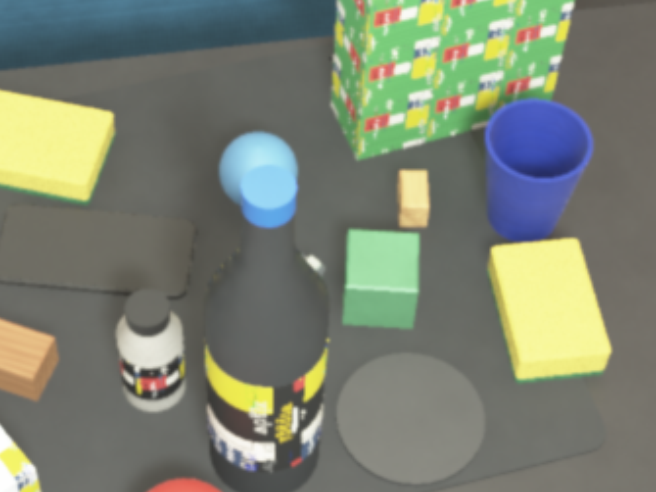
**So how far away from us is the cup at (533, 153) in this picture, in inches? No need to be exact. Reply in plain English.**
The range from the camera to the cup at (533, 153) is 48 inches.

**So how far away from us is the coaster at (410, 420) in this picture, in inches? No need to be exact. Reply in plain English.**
The range from the camera to the coaster at (410, 420) is 45 inches.

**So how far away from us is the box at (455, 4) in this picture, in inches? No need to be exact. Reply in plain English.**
The range from the camera to the box at (455, 4) is 46 inches.

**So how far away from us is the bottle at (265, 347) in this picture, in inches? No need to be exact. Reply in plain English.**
The range from the camera to the bottle at (265, 347) is 37 inches.

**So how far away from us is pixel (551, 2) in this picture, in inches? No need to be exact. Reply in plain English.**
The range from the camera to pixel (551, 2) is 47 inches.

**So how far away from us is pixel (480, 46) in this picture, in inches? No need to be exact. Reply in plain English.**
The range from the camera to pixel (480, 46) is 48 inches.

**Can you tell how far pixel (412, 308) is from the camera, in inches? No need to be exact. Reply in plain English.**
Seen from the camera, pixel (412, 308) lies at a depth of 46 inches.

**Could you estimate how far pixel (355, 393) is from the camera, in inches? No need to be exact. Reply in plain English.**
Seen from the camera, pixel (355, 393) lies at a depth of 45 inches.

